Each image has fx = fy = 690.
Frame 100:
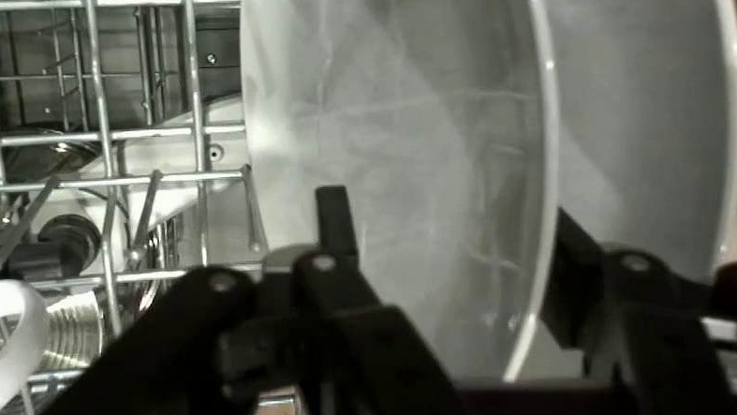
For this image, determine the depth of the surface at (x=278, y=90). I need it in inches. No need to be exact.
11 in
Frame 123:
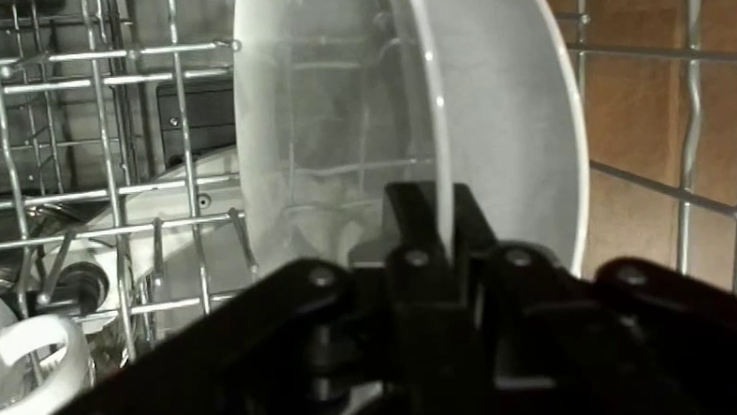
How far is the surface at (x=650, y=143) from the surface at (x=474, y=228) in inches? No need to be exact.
43 in
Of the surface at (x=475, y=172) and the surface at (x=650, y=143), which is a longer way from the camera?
the surface at (x=650, y=143)
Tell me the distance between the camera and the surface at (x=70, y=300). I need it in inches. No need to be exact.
13 in
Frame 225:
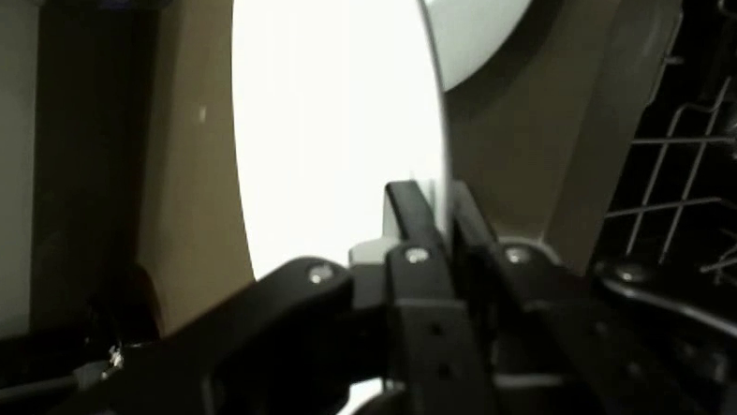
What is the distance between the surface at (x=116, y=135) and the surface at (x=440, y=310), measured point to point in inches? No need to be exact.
31 in
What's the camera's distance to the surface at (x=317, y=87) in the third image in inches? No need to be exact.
9 in
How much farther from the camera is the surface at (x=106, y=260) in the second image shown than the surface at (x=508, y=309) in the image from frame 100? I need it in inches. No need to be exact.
9 in
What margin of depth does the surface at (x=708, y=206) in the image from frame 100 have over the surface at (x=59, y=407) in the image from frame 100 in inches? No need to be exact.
2 in
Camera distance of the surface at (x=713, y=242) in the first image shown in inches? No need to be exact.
6 in
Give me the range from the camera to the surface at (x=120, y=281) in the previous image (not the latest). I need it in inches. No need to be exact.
13 in
